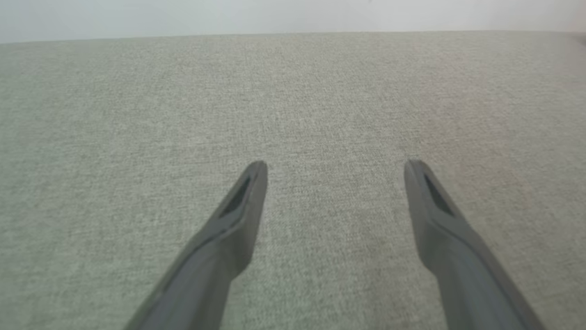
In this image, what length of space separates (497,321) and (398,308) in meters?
0.059

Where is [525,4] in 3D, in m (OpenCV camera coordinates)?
(0.397, -0.277, 0.517)

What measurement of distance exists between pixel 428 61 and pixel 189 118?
19.2 cm

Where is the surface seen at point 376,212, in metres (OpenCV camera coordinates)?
(0.037, 0.020, 0.140)

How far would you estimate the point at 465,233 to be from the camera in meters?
0.073

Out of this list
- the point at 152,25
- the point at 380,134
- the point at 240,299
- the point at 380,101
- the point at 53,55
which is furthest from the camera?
the point at 152,25

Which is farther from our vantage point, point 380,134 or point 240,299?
point 380,134

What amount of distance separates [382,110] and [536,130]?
0.095 metres

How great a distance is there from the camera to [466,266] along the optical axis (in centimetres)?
6.7

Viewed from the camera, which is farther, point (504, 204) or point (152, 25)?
point (152, 25)

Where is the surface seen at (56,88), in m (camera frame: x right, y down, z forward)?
(-0.145, -0.047, 0.219)

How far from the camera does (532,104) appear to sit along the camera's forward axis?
20.9 centimetres

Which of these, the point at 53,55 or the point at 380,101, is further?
the point at 53,55

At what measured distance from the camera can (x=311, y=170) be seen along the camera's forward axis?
158 mm

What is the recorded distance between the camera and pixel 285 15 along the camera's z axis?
1.579 ft

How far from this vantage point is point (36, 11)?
43.2cm

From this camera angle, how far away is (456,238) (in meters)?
0.073

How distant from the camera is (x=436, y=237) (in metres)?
0.077

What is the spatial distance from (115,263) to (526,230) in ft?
0.538

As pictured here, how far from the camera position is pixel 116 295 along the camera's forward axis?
0.382 ft

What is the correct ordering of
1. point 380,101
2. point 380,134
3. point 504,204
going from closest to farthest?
point 504,204, point 380,134, point 380,101

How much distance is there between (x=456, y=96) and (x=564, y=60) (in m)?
0.165
